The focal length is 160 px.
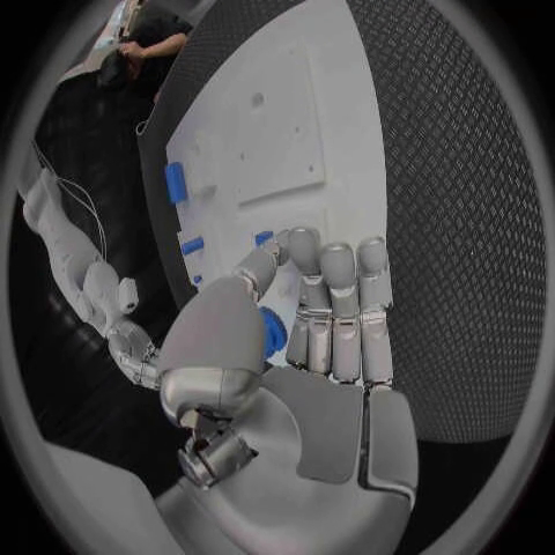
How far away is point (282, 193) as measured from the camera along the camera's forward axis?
153 millimetres

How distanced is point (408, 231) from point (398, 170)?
0.136 feet

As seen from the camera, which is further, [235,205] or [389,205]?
[235,205]

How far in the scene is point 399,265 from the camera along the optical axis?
11.5 cm

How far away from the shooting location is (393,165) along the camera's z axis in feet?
0.306

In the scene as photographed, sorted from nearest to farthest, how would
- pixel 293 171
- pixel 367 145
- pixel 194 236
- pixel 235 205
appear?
1. pixel 367 145
2. pixel 293 171
3. pixel 235 205
4. pixel 194 236

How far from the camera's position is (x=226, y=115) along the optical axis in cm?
14.9

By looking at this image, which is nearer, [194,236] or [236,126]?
[236,126]

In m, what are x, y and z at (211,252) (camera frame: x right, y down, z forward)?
(-0.114, -0.033, 0.246)

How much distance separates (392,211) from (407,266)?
4.1 cm

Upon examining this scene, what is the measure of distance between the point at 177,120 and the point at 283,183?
29.2cm

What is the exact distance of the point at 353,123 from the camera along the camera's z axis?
0.096 metres

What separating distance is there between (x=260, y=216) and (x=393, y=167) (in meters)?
0.140

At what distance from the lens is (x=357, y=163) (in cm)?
10.6

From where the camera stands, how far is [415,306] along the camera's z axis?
0.114m

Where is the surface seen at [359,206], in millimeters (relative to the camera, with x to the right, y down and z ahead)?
(68, -48, 118)

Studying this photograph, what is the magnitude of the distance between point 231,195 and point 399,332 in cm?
23.6

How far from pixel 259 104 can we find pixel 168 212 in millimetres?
357

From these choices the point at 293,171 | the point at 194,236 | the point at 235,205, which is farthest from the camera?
the point at 194,236

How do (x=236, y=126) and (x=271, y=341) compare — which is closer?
(x=236, y=126)

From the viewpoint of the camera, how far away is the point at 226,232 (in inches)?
8.62

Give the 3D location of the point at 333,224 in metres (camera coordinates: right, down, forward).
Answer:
(0.050, -0.039, 0.136)

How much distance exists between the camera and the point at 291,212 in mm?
152
